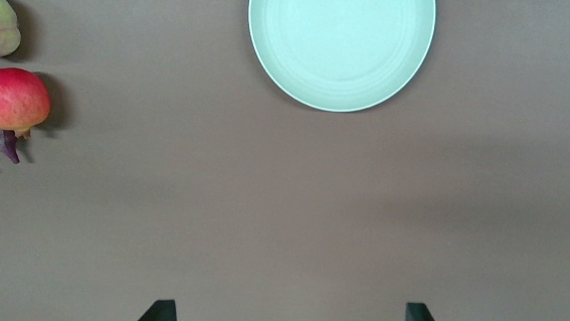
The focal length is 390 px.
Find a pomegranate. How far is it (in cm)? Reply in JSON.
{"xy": [21, 100], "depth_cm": 47.5}
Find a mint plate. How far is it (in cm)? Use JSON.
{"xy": [342, 17], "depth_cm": 48.7}
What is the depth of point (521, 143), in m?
0.53
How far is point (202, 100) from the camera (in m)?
0.53
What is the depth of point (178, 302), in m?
0.63
